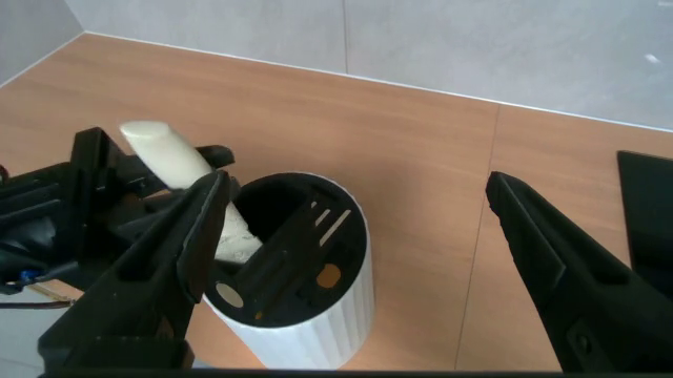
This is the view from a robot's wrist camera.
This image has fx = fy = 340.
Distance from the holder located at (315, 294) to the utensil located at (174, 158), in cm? 14.5
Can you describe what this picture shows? A pale, rounded-end object sits among black mechanical parts at a white ribbed container with a dark inside, on a wood-look surface in front of a grey wall, with black gripper fingers at the edges.
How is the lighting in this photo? The scene is lit well enough to see the main objects clearly, though the black parts look quite dark.
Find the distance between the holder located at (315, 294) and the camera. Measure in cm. 27.1
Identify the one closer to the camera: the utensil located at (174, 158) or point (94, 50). utensil located at (174, 158)
